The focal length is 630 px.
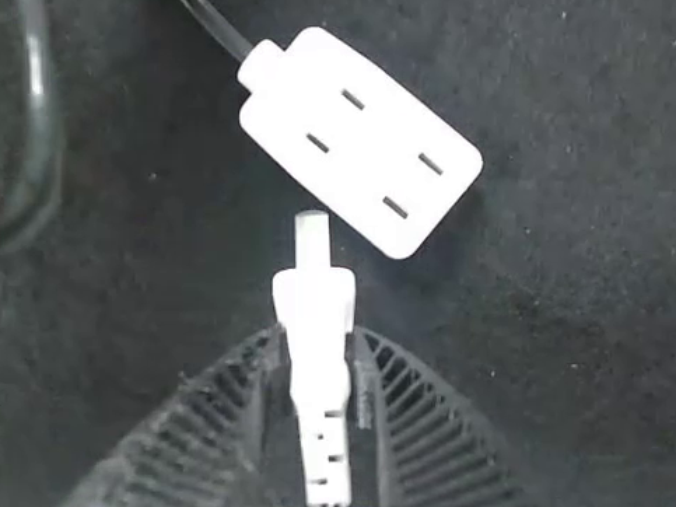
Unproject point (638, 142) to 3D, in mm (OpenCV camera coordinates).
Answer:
(71, -26, 149)

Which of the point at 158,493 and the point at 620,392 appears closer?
the point at 158,493

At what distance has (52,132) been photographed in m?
0.16

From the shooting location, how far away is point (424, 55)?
0.498ft

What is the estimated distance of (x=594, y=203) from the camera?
0.15 m

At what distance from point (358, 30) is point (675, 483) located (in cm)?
13.3

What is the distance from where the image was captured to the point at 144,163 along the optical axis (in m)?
0.16

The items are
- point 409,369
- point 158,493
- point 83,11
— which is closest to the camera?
point 158,493

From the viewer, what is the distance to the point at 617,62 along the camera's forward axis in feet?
0.49

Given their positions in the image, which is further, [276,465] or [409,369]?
[276,465]

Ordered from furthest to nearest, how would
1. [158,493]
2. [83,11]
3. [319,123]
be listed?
[83,11]
[319,123]
[158,493]

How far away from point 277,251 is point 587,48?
0.09 meters

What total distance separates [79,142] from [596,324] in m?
0.13

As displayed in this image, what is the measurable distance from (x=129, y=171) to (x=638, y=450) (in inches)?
5.56

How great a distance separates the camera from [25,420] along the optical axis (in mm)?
164

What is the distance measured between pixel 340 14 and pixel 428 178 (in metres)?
0.05

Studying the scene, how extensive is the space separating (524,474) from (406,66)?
10.0 cm

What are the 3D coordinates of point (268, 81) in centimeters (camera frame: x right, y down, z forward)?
(-1.5, -3.7, 13.9)

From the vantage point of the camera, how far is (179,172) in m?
0.16

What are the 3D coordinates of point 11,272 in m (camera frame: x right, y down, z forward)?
(-0.082, 0.005, 0.162)

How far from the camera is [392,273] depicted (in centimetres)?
15.4

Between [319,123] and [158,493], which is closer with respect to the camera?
[158,493]

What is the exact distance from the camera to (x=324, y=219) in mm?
139
